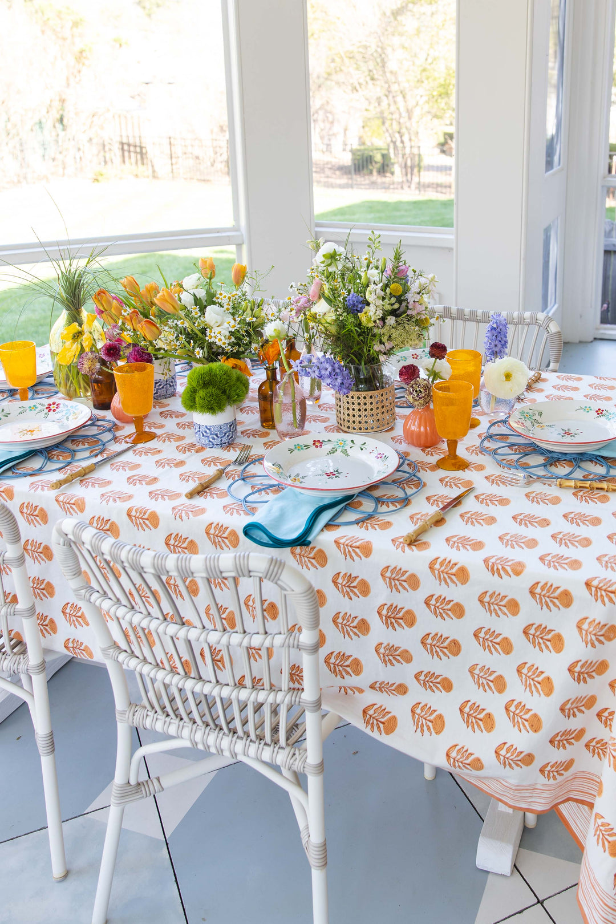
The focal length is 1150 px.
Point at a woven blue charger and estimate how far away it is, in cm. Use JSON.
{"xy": [349, 513], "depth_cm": 213.8}
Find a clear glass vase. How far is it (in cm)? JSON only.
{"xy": [289, 408], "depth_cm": 243.4}
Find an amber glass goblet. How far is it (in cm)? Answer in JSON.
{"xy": [453, 418], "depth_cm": 222.4}
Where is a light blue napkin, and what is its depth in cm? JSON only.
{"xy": [293, 518], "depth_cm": 211.2}
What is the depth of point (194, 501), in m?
2.212
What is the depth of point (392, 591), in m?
2.023
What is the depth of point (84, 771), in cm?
259.0
